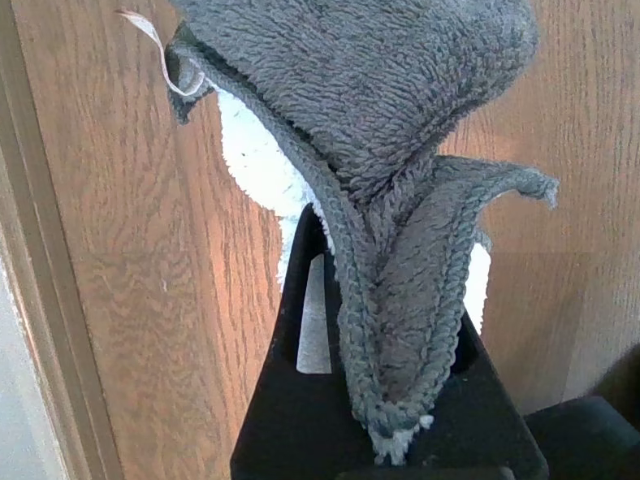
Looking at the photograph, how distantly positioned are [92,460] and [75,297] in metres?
0.193

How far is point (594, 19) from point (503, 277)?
226 millimetres

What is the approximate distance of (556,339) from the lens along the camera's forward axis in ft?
1.700

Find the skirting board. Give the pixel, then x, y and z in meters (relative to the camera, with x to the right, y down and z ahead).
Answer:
[21, 231], at (-0.255, -0.008, 0.445)

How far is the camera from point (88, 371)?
55.9 cm

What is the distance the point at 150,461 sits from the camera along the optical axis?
62.5 centimetres

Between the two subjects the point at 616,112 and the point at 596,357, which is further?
the point at 596,357

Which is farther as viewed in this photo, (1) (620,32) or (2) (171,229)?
(2) (171,229)

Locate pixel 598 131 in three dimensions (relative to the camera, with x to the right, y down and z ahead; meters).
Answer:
(0.232, -0.091, 0.440)

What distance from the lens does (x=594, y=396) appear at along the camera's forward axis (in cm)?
51.4

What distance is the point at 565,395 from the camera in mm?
539

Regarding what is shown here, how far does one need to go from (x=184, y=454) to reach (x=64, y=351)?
0.657 feet

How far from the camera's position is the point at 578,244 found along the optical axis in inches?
18.86

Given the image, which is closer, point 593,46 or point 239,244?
point 593,46

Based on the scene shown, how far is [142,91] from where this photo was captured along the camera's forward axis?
0.441 metres

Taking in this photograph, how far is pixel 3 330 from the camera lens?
44.0 centimetres

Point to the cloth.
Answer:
[354,101]

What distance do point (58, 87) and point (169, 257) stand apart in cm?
17.8

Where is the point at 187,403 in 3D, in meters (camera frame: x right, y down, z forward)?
(-0.149, 0.183, 0.588)
